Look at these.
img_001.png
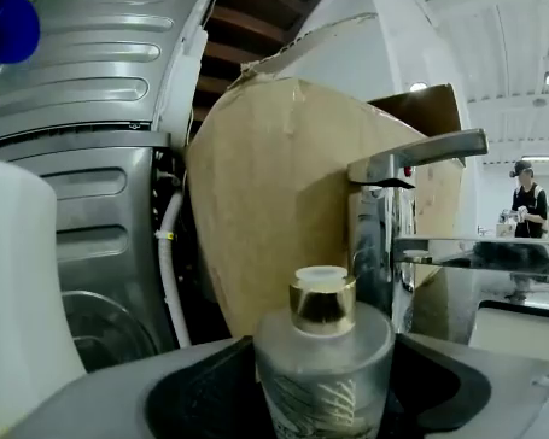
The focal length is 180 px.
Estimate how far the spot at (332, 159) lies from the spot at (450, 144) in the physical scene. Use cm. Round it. 8
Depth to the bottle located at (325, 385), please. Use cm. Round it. 4
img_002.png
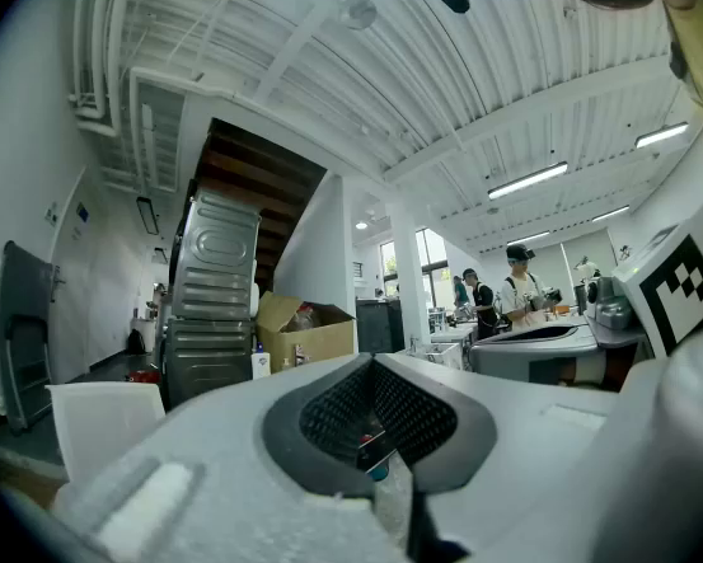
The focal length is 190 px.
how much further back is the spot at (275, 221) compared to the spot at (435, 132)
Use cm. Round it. 71
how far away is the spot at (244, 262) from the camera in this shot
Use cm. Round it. 121
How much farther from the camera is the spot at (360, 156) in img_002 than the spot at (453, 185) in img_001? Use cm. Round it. 156
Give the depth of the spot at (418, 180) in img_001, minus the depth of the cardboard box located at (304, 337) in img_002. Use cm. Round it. -94
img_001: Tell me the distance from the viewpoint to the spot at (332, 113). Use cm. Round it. 13
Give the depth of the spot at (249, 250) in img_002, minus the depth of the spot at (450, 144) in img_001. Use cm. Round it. 116
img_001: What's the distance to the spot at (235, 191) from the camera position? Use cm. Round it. 16
